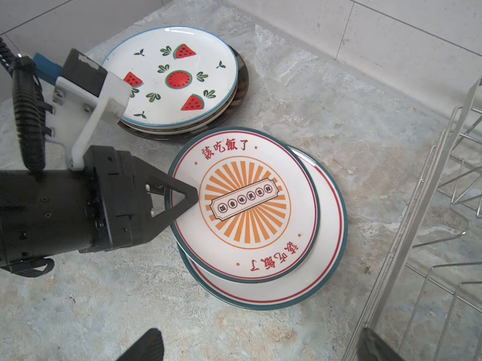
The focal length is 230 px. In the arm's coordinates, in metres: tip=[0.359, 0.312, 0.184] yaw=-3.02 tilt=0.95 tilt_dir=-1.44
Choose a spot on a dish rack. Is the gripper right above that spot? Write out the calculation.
Dish rack: at (437, 307)
Spot straight below the gripper: (252, 341)
Error right in the picture ≈ 0.207 m
Error up in the picture ≈ 0.030 m
Picture right, in the arm's axes = (cos(yaw), sin(yaw)) = (cos(-3.02), sin(-3.02)) = (-0.993, -0.121)
Picture up, in the arm's axes = (-sin(yaw), cos(yaw)) = (0.121, -0.993)
Move = error right × picture right + error up × picture up = 0.207 × (-0.993, -0.121) + 0.030 × (0.121, -0.993) = (-0.202, -0.055) m
New position = tip + move = (0.359, 0.312) + (-0.202, -0.055) = (0.157, 0.257) m
Length of the move = √((-0.202)² + (-0.055)²) = 0.209 m
Lined up (within 0.02 m)? 0.209 ≥ 0.02, so no
